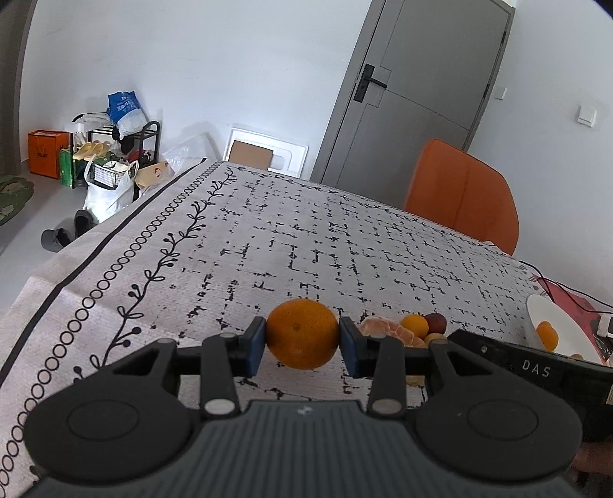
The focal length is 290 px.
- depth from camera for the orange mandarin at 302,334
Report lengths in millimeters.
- around 127 mm
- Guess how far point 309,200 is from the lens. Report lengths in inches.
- around 16 in
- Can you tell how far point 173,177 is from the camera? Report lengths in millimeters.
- around 354 mm
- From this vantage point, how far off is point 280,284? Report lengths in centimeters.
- around 23 cm
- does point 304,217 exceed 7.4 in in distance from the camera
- yes
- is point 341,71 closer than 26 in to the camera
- no
